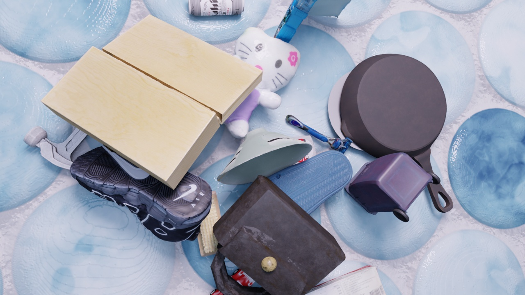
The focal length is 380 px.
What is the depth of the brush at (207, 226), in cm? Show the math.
Opposite edges: (213, 190), (206, 256)
True size across the line of sight ≈ 12.2 cm
Size in the image = sqrt((213 - 206)^2 + (256 - 190)^2) = 66 px
Depth = focal length * true size / size in the image = 380 * 12.2 / 66 = 70.2 cm
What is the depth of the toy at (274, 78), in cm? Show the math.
Opposite edges: (280, 39), (234, 136)
True size across the line of sight ≈ 20.5 cm
Size in the image = sqrt((280 - 234)^2 + (136 - 39)^2) = 107 px
Depth = focal length * true size / size in the image = 380 * 20.5 / 107 = 72.8 cm
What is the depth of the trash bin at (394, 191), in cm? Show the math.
Opposite edges: (354, 175), (409, 220)
True size across the line of sight ≈ 13.1 cm
Size in the image = sqrt((409 - 354)^2 + (220 - 175)^2) = 71 px
Depth = focal length * true size / size in the image = 380 * 13.1 / 71 = 70.1 cm
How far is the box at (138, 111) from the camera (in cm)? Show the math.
Opposite edges: (88, 50), (216, 131)
True size across the line of sight ≈ 24.6 cm
Size in the image = sqrt((216 - 88)^2 + (131 - 50)^2) = 151 px
Depth = focal length * true size / size in the image = 380 * 24.6 / 151 = 61.9 cm
